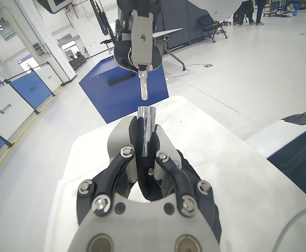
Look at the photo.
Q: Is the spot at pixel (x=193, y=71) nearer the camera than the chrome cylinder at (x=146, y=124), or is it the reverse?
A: The closer one is the chrome cylinder at (x=146, y=124).
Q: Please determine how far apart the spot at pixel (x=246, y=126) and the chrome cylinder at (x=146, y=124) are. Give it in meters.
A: Best guess: 1.348 meters.
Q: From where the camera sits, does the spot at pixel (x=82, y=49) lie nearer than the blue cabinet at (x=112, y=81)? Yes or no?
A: No.
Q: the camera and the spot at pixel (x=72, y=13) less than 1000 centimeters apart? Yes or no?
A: Yes.
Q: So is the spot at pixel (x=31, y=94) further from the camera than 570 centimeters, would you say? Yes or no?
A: No.
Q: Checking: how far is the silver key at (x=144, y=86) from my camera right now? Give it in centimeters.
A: Looks like 13.8 centimeters.
